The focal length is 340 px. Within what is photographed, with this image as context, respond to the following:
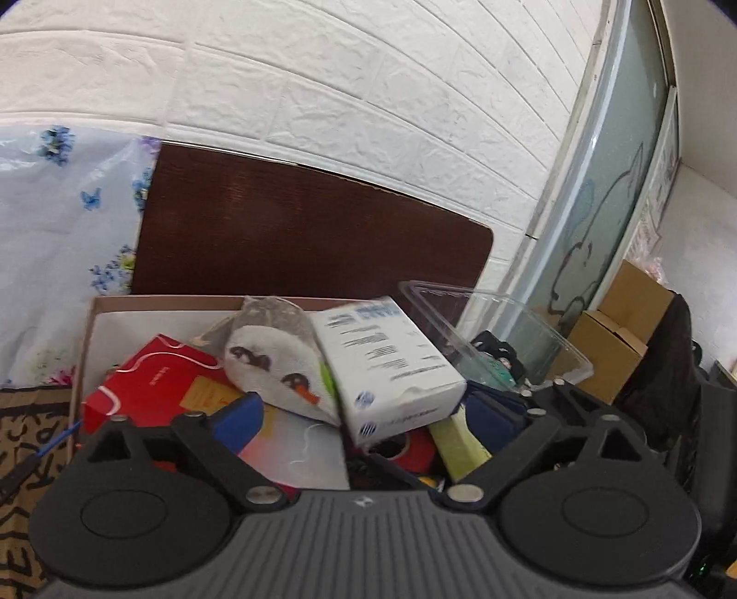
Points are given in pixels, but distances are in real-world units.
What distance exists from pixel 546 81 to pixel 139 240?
2.240ft

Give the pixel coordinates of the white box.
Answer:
(392, 368)

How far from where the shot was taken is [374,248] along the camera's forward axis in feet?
1.30

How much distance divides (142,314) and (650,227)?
2.09 meters

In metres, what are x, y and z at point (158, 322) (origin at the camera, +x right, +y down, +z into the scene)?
(-0.169, 0.008, 0.248)

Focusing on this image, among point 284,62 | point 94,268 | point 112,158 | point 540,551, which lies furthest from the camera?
point 284,62

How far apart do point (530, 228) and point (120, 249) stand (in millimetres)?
732

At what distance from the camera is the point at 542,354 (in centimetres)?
56.5

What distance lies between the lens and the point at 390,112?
0.35m

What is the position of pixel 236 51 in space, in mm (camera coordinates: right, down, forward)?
(-113, -232, 225)

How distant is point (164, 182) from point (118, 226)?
0.05 metres

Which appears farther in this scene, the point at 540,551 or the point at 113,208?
the point at 113,208

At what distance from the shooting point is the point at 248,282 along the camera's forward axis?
0.33 metres

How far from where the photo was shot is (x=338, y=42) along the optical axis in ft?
0.88

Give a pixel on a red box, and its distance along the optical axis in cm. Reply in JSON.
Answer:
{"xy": [152, 387], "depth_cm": 15.5}

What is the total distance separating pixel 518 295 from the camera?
2.444 ft

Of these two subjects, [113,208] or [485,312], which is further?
[485,312]

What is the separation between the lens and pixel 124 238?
232 mm

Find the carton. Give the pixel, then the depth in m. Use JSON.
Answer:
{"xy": [92, 322], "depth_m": 0.205}

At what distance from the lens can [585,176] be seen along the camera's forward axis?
0.67 metres
